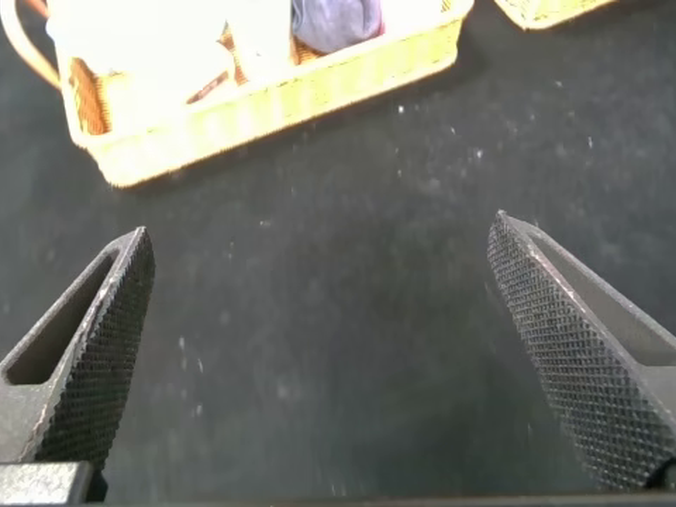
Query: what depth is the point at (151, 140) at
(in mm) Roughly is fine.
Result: 413 mm
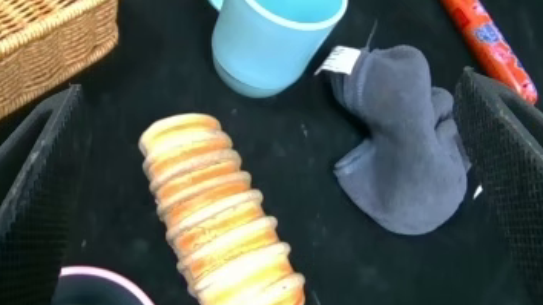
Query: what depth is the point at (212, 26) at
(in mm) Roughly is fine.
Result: 400 mm
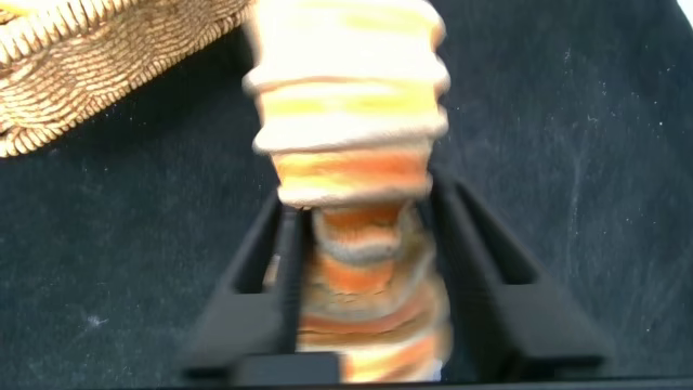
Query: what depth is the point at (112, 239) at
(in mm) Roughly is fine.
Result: 158 mm
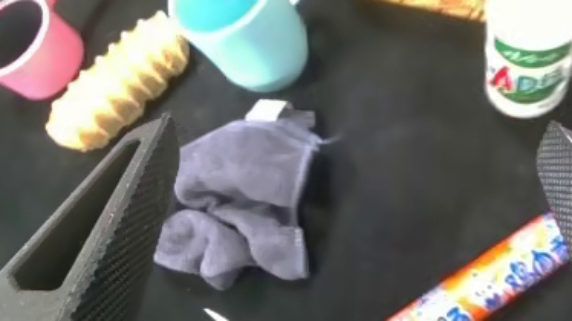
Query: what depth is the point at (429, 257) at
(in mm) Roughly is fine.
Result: 312 mm
